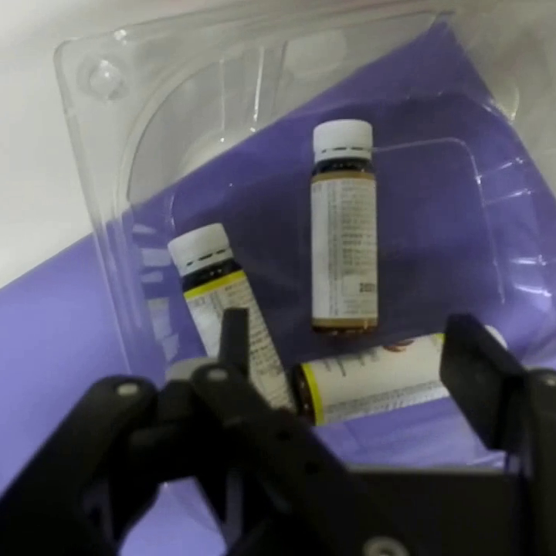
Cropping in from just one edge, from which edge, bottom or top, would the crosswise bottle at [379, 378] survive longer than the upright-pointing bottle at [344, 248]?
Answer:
top
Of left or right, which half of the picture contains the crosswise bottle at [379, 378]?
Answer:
right
